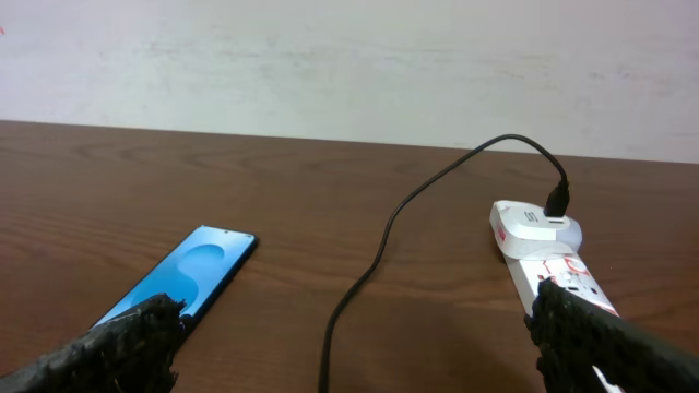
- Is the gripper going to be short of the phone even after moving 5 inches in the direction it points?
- yes
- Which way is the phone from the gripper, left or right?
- left
